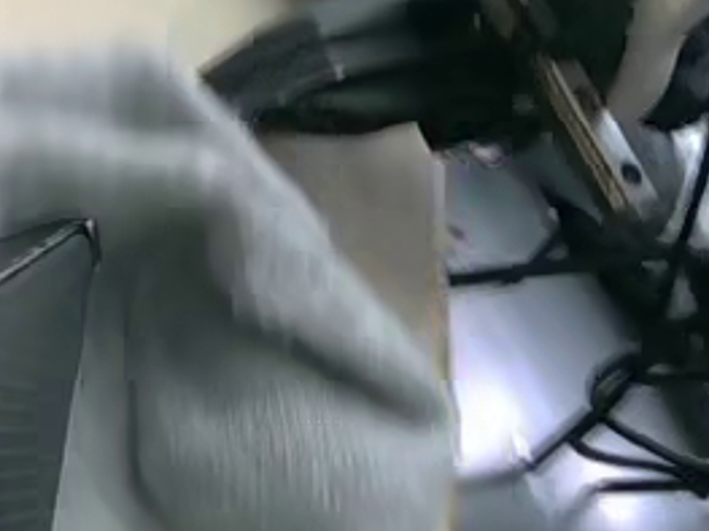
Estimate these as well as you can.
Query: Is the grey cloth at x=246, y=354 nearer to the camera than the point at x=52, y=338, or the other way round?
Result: point at x=52, y=338
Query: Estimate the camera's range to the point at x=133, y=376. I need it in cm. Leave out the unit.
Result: 12.8
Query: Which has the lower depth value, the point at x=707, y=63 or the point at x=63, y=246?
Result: point at x=63, y=246
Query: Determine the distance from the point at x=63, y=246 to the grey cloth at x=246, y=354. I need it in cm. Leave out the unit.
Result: 4.0
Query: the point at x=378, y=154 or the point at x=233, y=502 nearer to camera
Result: point at x=233, y=502
